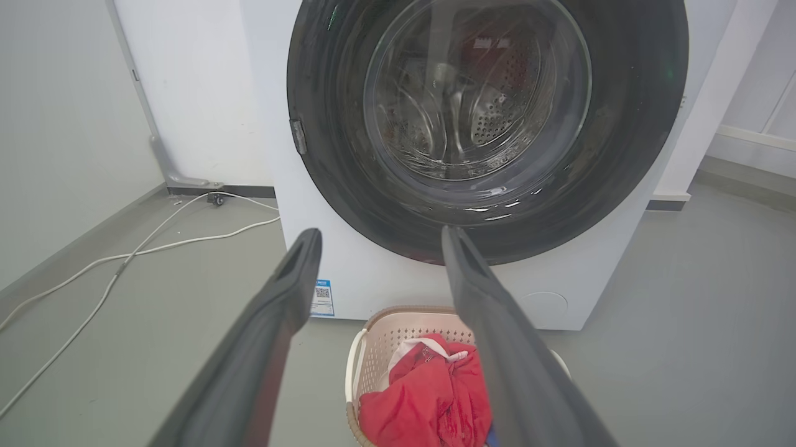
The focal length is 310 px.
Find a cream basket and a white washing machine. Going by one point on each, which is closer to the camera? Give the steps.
Cream basket: at (402, 323), depth ≈ 55.1 cm
White washing machine: at (471, 113), depth ≈ 48.1 cm
Depths: 48.1 < 55.1
Answer: white washing machine
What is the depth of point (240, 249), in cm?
93.1
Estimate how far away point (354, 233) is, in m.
0.538
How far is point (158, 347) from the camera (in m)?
0.638
